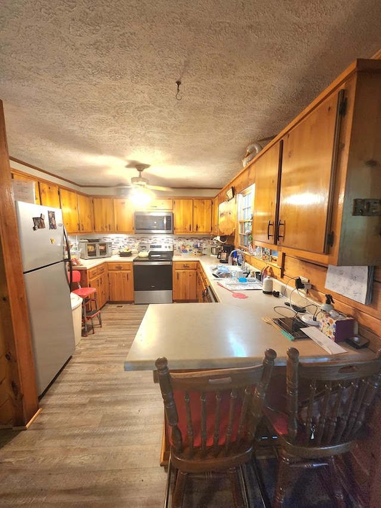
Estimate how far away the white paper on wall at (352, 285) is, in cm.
102.7
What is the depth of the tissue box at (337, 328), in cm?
100.0
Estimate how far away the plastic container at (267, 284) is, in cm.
175.2
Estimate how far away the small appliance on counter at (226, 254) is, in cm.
329.9
